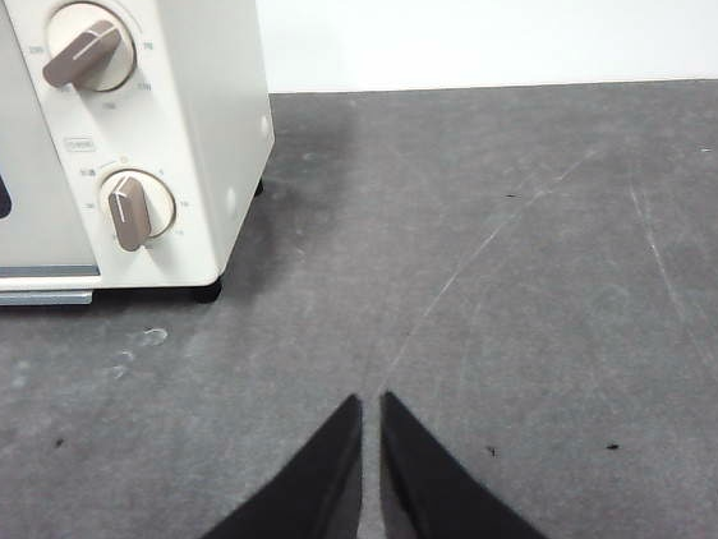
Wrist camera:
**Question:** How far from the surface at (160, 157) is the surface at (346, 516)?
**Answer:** 22.4 centimetres.

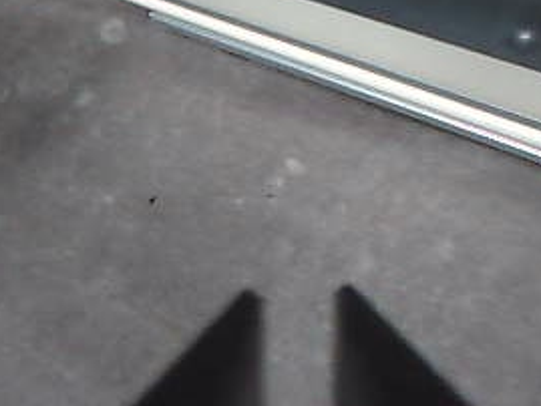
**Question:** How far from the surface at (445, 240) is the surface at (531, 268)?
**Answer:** 3.7 centimetres.

